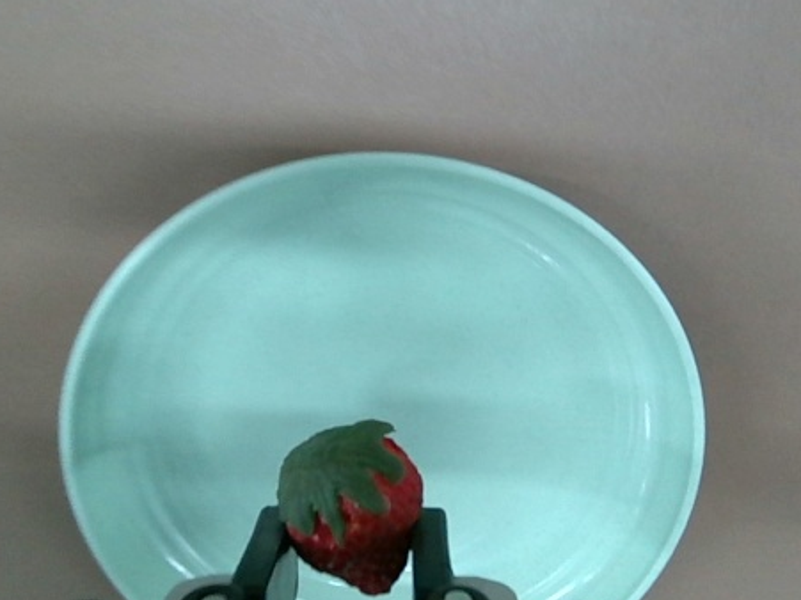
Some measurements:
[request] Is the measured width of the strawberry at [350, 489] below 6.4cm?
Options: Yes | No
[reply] Yes
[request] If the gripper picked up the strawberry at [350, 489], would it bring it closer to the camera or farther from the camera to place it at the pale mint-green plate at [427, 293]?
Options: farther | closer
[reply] farther
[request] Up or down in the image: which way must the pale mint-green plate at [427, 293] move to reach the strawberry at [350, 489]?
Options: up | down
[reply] down
